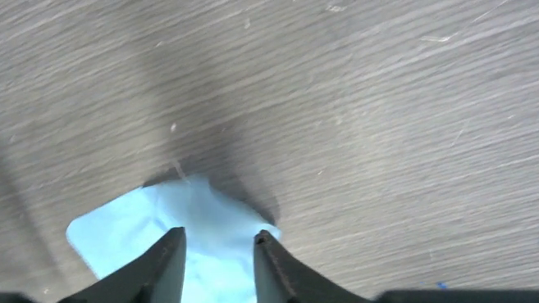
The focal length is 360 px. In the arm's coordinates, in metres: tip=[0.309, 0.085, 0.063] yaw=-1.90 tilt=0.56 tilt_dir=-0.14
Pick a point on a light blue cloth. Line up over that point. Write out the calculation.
Light blue cloth: at (113, 232)
Where the gripper would land: (228, 196)
Error right in the picture: about -0.069 m
Error up in the picture: about -0.026 m
Picture right, in the arm's axes = (cos(yaw), sin(yaw)) = (cos(-1.90), sin(-1.90)) = (-0.323, -0.946)
Picture up, in the arm's axes = (-sin(yaw), cos(yaw)) = (0.946, -0.323)
Move = error right * picture right + error up * picture up = -0.069 * (-0.323, -0.946) + (-0.026) * (0.946, -0.323) = (-0.002, 0.074) m
New position = tip + move = (0.309, 0.085) + (-0.002, 0.074) = (0.307, 0.159) m
Length of the move = sqrt((-0.002)^2 + 0.074^2) = 0.074 m
Already lined up (within 0.02 m)? 0.074 >= 0.02, so no
